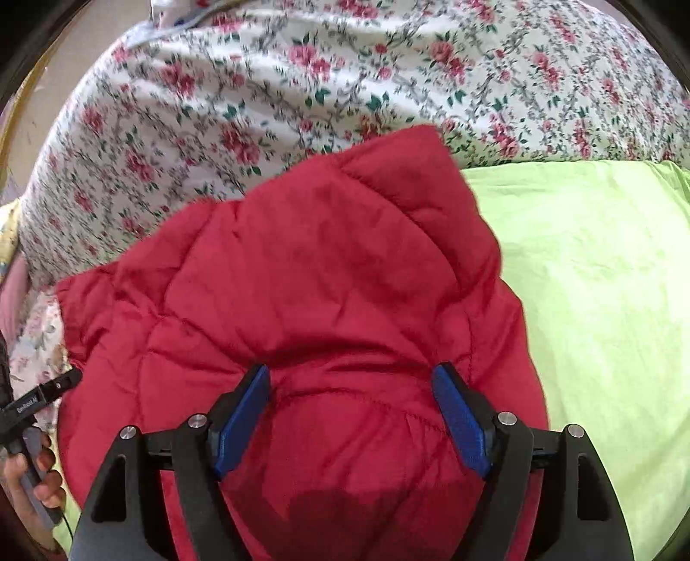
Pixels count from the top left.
<question>Say the depth of the spot at pixel (396, 364). Give it in inches.</question>
<answer>4.4</answer>
<question>Camera distance of the spot at pixel (427, 175)? Give it in inches.</question>
<answer>4.6</answer>
<question>Estimate depth: the spot at pixel (422, 209). Give it in inches.</question>
<answer>4.6</answer>
<question>Which of the spot at pixel (332, 234) and the spot at pixel (166, 167) is at the front, depth-wise?</question>
<answer>spot at pixel (332, 234)</answer>
<question>Camera-to-spot at pixel (475, 262) range? Give it in inches.</question>
<answer>4.6</answer>
<question>Between the spot at pixel (422, 209) and the spot at pixel (427, 175), how far is it? Give it in inches.</question>
<answer>0.7</answer>
<question>Determine whether the spot at pixel (568, 372) is positioned at a distance of less than 2.3 inches from the camera.</question>
<answer>no</answer>
